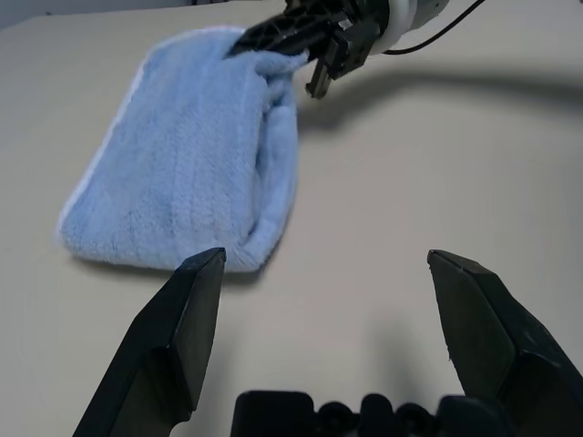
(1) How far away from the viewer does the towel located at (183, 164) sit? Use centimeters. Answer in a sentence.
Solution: Seen from the camera, the towel located at (183, 164) lies at a depth of 20.9 cm.
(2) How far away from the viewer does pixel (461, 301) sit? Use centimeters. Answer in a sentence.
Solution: Seen from the camera, pixel (461, 301) lies at a depth of 9.8 cm.
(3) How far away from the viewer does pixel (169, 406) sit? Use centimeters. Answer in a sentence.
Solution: Seen from the camera, pixel (169, 406) lies at a depth of 8.1 cm.
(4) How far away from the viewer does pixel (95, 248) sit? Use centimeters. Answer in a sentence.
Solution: Seen from the camera, pixel (95, 248) lies at a depth of 20.4 cm.
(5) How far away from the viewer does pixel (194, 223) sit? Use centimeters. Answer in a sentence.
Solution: Seen from the camera, pixel (194, 223) lies at a depth of 18.9 cm.
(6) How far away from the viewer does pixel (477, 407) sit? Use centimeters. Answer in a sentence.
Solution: Seen from the camera, pixel (477, 407) lies at a depth of 6.2 cm.
